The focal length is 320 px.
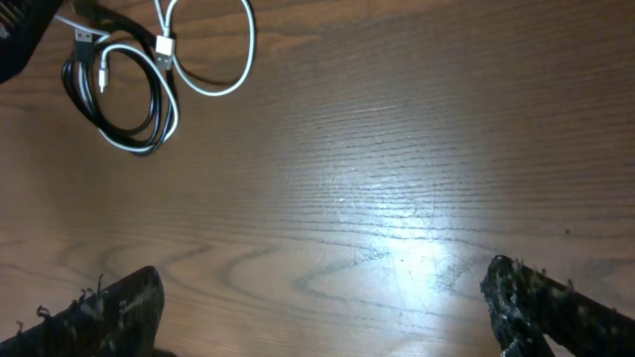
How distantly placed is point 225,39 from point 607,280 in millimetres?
334

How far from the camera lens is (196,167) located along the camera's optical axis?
1.040 ft

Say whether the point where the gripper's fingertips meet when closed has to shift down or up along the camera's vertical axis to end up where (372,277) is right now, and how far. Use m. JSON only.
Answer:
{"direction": "down", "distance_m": 0.057}

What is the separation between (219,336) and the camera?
1.359ft

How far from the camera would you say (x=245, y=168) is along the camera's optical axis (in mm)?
297

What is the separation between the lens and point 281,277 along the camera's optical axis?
0.335m

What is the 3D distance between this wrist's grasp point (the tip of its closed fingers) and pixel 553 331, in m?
0.058

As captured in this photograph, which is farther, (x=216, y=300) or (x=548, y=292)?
(x=216, y=300)

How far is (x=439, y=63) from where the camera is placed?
0.211 metres

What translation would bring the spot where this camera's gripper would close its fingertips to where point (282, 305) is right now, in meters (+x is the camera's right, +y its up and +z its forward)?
(-0.035, -0.107, 0.257)

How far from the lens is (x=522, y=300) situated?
7.9cm

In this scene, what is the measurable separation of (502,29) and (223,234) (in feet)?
0.974

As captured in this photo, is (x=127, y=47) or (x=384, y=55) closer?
(x=384, y=55)

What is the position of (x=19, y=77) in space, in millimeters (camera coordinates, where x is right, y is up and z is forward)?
(-330, 111, 357)

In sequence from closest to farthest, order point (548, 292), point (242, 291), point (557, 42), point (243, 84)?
point (548, 292)
point (557, 42)
point (243, 84)
point (242, 291)

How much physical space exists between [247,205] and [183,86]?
124 millimetres

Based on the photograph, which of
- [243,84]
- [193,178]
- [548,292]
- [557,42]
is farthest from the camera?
[193,178]

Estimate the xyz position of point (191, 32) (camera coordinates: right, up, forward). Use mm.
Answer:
(-101, 119, 263)

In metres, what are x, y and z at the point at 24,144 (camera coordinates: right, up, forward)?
(-0.366, 0.041, 0.401)

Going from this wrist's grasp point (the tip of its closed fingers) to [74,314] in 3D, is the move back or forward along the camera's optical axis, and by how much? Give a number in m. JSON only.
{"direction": "back", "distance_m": 0.030}

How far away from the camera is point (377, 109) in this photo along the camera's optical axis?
23.6 cm

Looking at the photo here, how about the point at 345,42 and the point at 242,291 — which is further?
the point at 242,291

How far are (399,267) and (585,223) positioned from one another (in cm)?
13.6

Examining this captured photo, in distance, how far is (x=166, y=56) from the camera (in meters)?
0.274

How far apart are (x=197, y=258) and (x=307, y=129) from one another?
214 millimetres

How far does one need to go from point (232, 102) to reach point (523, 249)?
0.844 ft

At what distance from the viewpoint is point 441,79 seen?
21.4 cm
